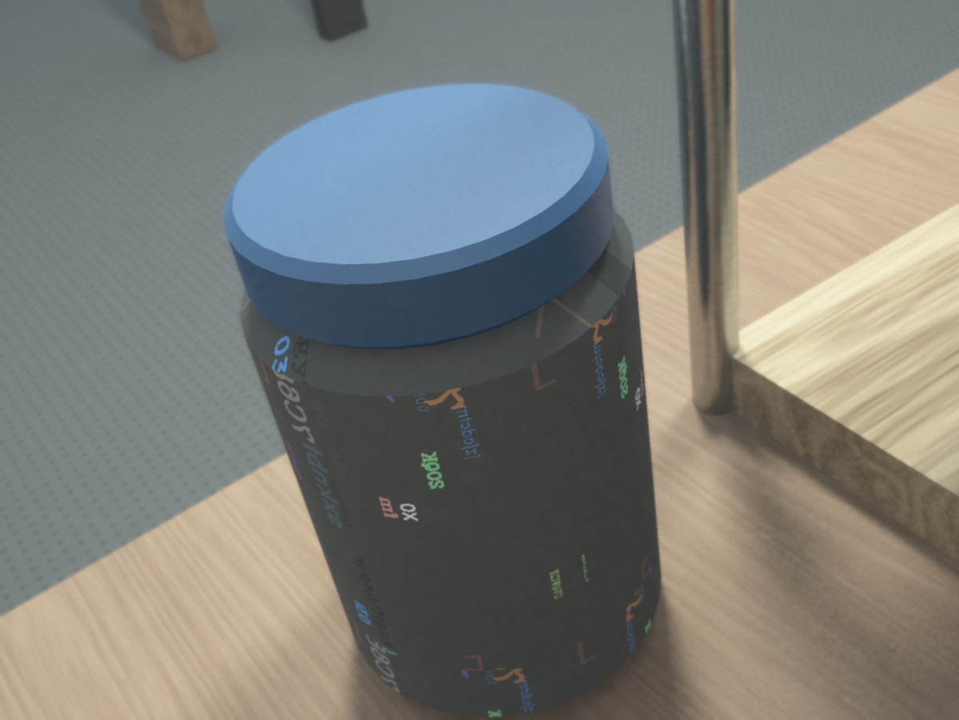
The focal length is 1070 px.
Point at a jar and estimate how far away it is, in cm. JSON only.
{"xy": [459, 386], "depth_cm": 15.6}
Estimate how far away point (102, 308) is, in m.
1.585
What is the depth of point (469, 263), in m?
0.147
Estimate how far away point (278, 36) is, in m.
2.398
